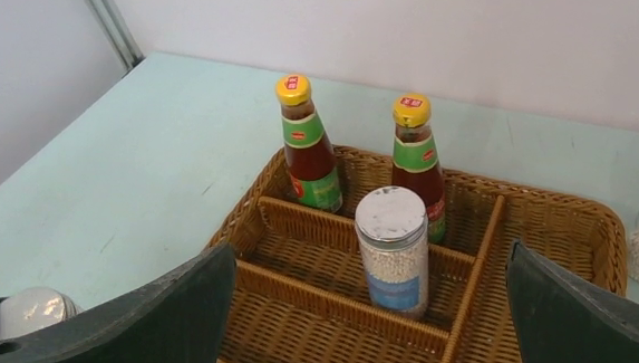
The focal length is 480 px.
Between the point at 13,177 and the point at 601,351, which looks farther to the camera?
the point at 13,177

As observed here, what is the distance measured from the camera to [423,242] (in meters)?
0.385

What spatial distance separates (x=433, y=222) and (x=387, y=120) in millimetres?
257

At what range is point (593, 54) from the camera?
56.1 cm

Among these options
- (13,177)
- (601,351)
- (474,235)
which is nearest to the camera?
(601,351)

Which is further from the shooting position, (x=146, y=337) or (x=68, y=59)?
(x=68, y=59)

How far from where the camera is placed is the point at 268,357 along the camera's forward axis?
0.477m

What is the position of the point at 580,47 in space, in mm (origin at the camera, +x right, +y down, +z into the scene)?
(321, -165, 564)

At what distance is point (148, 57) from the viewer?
943 mm

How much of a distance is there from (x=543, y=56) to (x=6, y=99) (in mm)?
806

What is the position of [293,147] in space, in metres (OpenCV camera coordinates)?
(-0.024, -0.033, 0.493)

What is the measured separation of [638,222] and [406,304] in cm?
24.2

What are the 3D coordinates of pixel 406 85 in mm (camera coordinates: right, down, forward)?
(135, -147, 734)

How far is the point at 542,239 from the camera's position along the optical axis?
50.3 centimetres

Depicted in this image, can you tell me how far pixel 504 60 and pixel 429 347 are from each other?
0.397 metres

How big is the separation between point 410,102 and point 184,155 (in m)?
0.424

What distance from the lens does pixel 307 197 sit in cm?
53.9

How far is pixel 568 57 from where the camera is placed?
1.902ft

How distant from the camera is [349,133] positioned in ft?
2.285

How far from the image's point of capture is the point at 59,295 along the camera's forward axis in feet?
1.079

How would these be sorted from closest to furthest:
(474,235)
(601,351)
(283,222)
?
(601,351) < (474,235) < (283,222)

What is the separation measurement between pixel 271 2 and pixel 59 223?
430 mm
